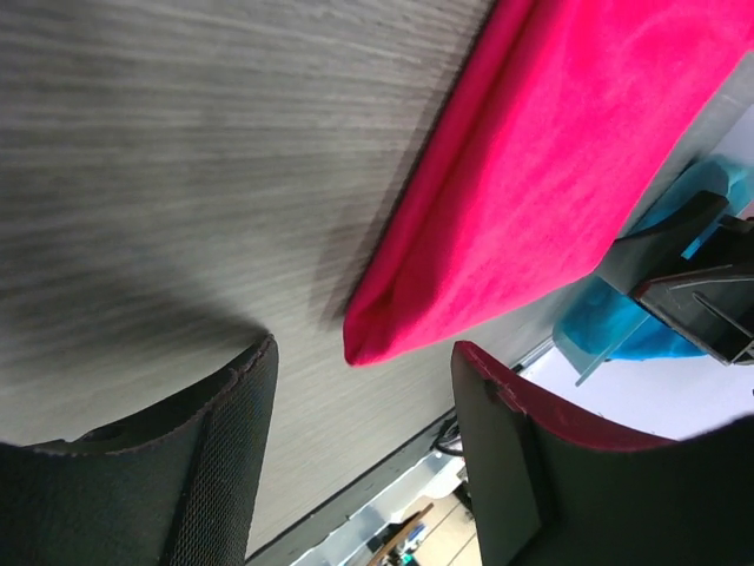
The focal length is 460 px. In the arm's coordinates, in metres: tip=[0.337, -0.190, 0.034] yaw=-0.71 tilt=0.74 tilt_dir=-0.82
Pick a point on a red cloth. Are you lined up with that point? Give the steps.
Red cloth: at (577, 94)
Spot straight below the gripper: (325, 300)
Offset right in the picture ≈ 0.093 m
Offset up in the picture ≈ 0.048 m
Picture right, in the arm's axes = (cos(yaw), sin(yaw)) = (cos(-0.71), sin(-0.71)) = (0.758, -0.652)
Picture up, in the arm's axes = (-sin(yaw), cos(yaw)) = (0.652, 0.758)
Move = offset right × picture right + offset up × picture up = 0.093 × (0.758, -0.652) + 0.048 × (0.652, 0.758) = (0.102, -0.024) m
Target = tip + move = (0.337, -0.190) + (0.102, -0.024) = (0.439, -0.214) m
Length of the move = √(0.102² + (-0.024)²) = 0.105 m
Lined up (within 0.02 m)? 0.105 ≥ 0.02, so no
